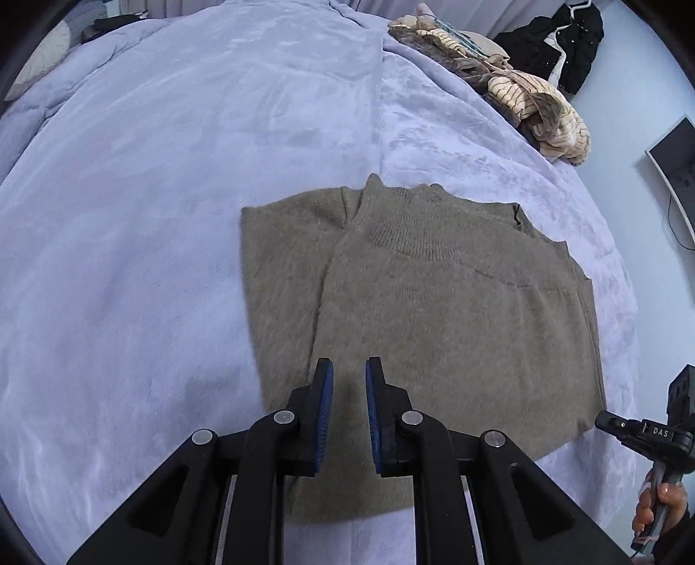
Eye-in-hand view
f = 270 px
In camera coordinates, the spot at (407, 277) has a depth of 195 millimetres.
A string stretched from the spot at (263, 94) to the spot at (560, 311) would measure 427 millimetres.
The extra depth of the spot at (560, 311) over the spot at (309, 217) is 58 millimetres.
